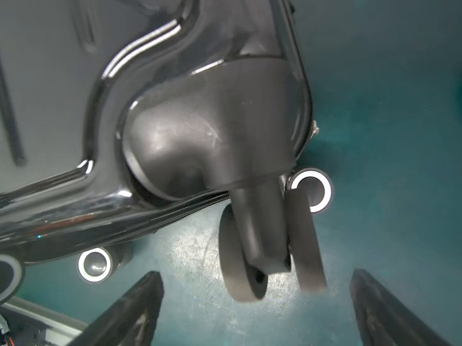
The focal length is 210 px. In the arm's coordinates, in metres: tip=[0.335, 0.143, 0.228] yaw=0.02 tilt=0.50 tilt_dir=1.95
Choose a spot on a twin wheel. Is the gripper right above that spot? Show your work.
Twin wheel: pixel (272, 251)
Going straight down, the gripper lands at: (252, 274)
Offset right in the image: about 0.010 m
Offset up in the image: about 0.014 m
Image right, in the arm's axes = (cos(yaw), sin(yaw)) = (cos(0.02), sin(0.02)) = (1.000, 0.020)
Image up, in the arm's axes = (-sin(yaw), cos(yaw)) = (-0.020, 1.000)
Move = offset right * image right + offset up * image up = 0.010 * (1.000, 0.020) + 0.014 * (-0.020, 1.000) = (0.010, 0.014) m
Target = tip + move = (0.335, 0.143) + (0.010, 0.014) = (0.345, 0.157) m
Length of the move = sqrt(0.010^2 + 0.014^2) = 0.017 m
Lined up (within 0.02 m)? 0.017 < 0.02, so yes
